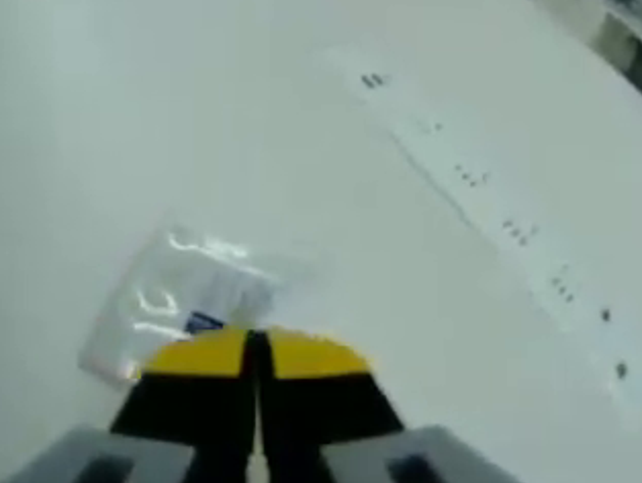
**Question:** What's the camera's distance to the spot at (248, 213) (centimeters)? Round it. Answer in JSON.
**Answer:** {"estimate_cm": 17}

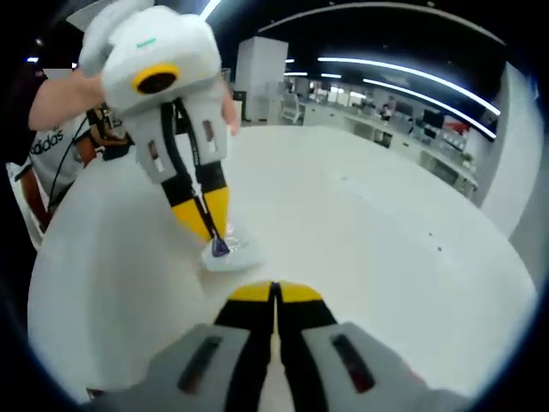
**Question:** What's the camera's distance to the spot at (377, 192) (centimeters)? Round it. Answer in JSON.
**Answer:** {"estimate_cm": 32}

